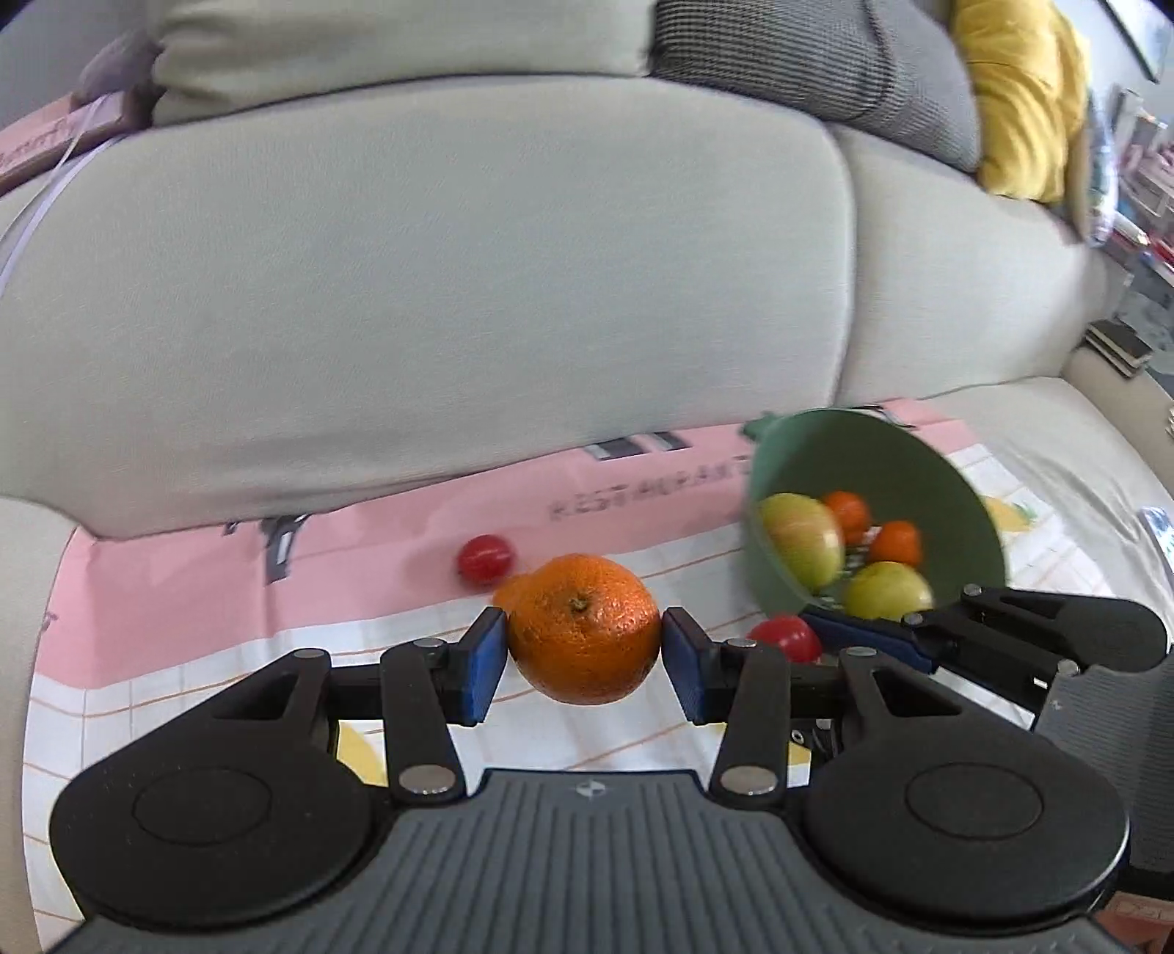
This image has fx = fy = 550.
Input: What's the z-distance of the orange at (585, 621) from the camera?
A. 132 mm
B. 73 mm
Output: A
Input: Is the grey cushion at (874, 67) nearer the camera than the red tomato at (486, 558), or is it the reverse?
A. the red tomato
B. the grey cushion
Output: A
Input: Tell me the width of the orange at (585, 621) in the real world.
A. 14 mm
B. 40 mm
C. 24 mm
D. 66 mm
Output: B
